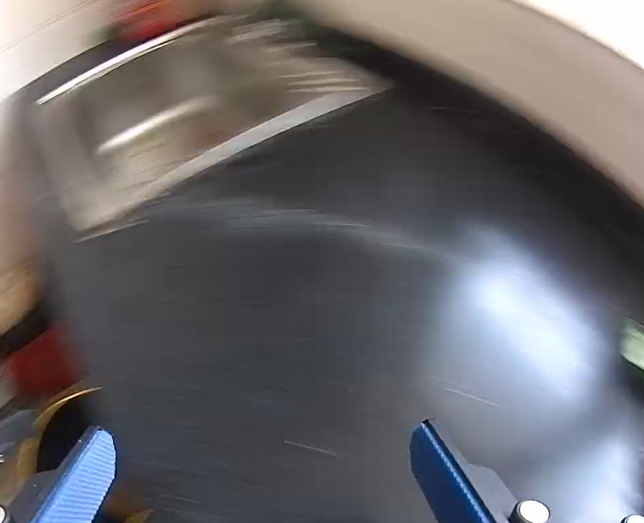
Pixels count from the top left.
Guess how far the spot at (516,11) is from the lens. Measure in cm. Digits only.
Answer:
34.8
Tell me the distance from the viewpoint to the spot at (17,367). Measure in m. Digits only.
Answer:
0.886
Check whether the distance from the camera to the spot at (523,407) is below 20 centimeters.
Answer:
nope
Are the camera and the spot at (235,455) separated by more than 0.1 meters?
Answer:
yep
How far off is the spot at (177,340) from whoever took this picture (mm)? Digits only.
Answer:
306
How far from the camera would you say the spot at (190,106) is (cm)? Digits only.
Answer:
79.8
